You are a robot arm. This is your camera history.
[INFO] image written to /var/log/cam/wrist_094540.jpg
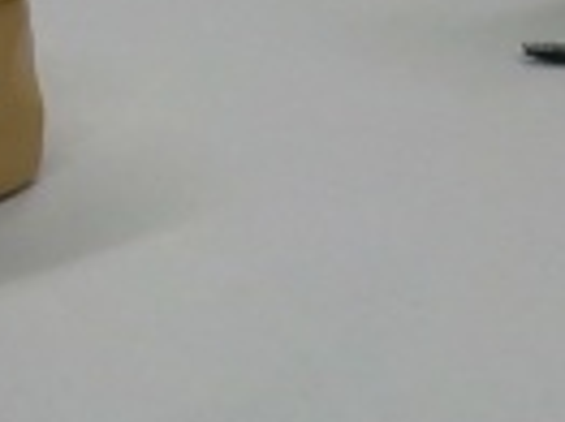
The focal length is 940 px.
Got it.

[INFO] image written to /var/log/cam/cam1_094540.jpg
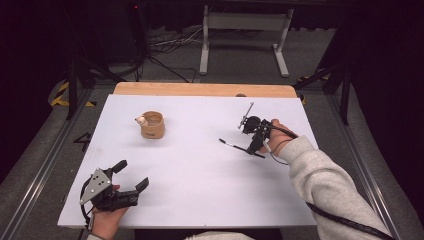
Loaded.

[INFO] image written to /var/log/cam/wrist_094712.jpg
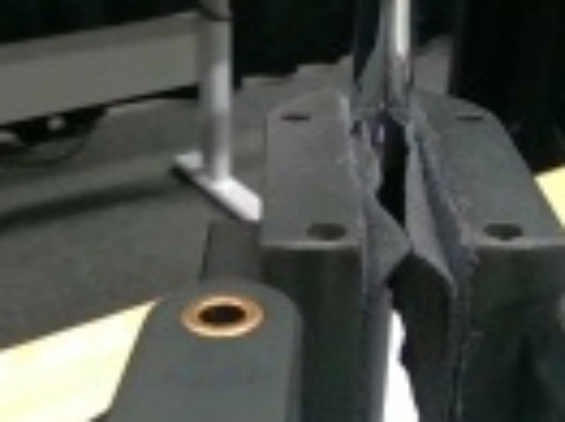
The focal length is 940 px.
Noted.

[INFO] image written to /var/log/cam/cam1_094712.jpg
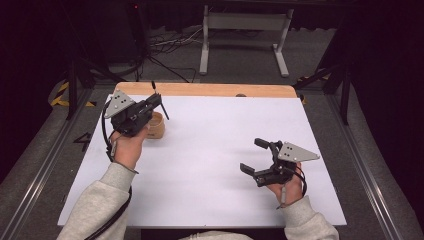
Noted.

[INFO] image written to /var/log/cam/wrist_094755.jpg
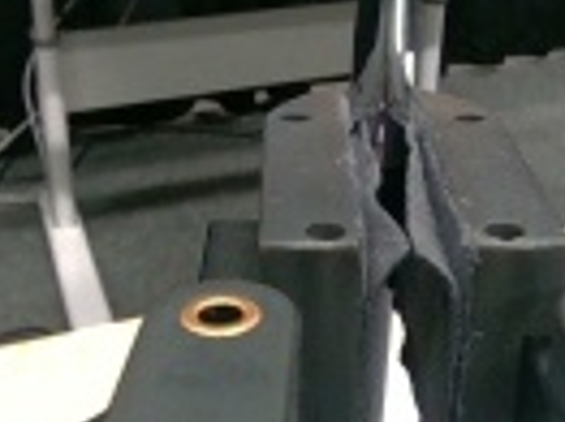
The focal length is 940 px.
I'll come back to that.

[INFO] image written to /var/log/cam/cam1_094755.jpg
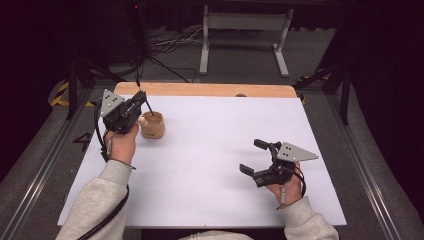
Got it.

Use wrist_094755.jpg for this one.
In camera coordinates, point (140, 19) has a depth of 1.99 meters.
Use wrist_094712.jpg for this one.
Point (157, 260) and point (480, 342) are 1.76 meters apart.
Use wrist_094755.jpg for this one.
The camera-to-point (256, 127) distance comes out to 2.28 meters.
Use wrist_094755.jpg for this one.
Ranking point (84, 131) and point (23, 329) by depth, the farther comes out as point (84, 131).
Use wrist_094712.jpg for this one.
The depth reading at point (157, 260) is 1.82 meters.
